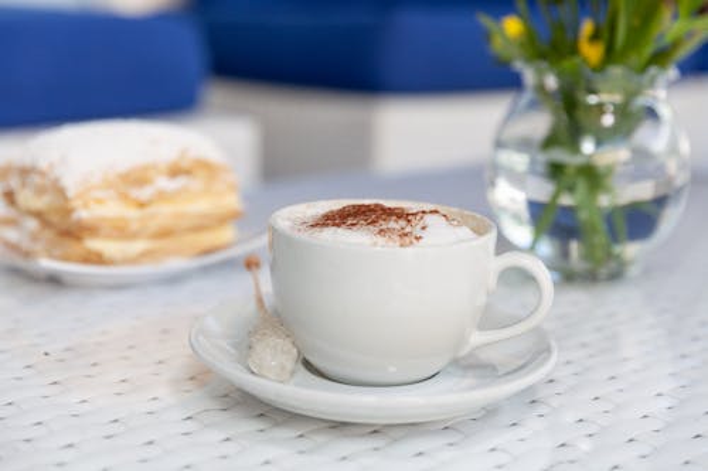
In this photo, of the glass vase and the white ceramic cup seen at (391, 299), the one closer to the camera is the white ceramic cup.
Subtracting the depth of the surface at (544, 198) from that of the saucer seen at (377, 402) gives -27.7 cm.
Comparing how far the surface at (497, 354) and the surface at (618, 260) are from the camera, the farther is the surface at (618, 260).
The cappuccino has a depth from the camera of 67.3 cm.
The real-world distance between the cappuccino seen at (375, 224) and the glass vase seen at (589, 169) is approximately 26.4 cm.
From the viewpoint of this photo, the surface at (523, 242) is 92.0 cm away.
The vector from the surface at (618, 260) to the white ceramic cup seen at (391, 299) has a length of 29.8 cm.
